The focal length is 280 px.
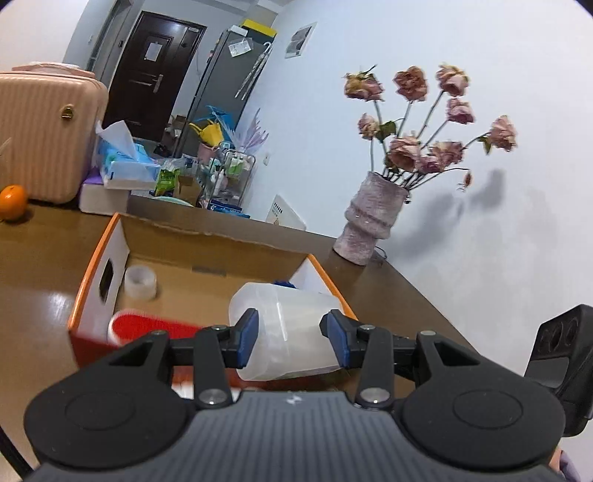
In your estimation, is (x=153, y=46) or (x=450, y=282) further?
(x=153, y=46)

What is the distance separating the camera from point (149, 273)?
1.072 feet

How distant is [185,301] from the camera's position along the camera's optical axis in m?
0.351

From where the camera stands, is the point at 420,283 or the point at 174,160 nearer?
the point at 420,283

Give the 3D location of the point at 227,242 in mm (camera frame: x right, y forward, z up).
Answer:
(-106, 423, 7)

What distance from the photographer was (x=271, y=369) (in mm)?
143

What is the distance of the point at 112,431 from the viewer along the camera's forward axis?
38 mm

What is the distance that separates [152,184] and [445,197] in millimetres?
762

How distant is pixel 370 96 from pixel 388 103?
2.224 feet

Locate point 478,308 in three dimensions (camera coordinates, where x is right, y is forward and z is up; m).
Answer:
(0.477, 0.596, -0.159)

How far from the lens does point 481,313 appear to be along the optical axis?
0.583 m

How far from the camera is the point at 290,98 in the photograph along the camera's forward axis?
1.790m

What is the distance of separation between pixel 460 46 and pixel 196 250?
1075mm

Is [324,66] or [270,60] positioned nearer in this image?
[324,66]

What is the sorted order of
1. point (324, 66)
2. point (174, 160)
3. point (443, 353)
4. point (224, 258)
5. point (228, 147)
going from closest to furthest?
point (443, 353)
point (224, 258)
point (324, 66)
point (228, 147)
point (174, 160)

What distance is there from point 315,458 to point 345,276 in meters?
0.619

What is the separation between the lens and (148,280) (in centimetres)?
32.0

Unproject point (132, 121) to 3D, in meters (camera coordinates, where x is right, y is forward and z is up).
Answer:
(-2.644, 3.600, 2.048)

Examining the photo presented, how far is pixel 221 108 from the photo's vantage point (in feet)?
8.686

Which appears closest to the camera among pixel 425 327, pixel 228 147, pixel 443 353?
pixel 443 353

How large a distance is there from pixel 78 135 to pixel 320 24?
2.075 metres

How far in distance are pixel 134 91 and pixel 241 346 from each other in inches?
190.02

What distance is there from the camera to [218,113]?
7.829 feet
